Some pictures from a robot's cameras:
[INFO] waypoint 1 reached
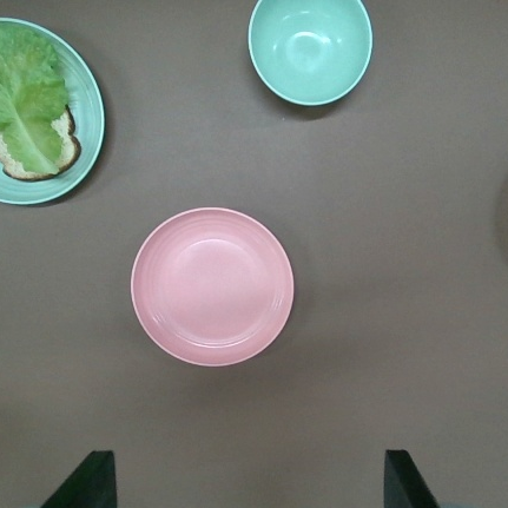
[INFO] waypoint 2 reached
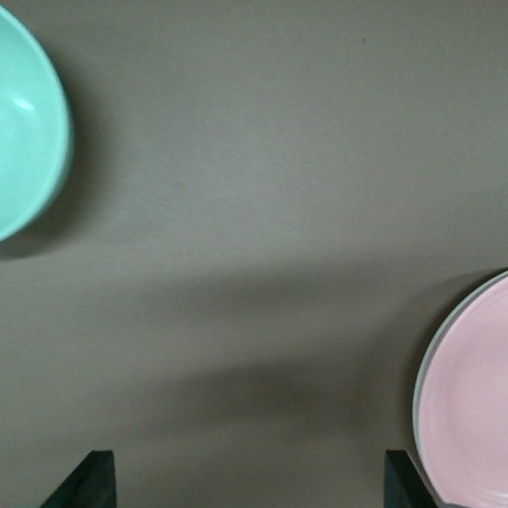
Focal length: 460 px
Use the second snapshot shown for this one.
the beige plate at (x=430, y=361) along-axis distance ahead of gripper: 133 mm.
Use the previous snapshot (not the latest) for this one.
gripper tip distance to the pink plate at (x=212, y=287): 429 mm.
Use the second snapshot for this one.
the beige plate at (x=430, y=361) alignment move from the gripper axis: 108 mm to the right / 3 mm up.
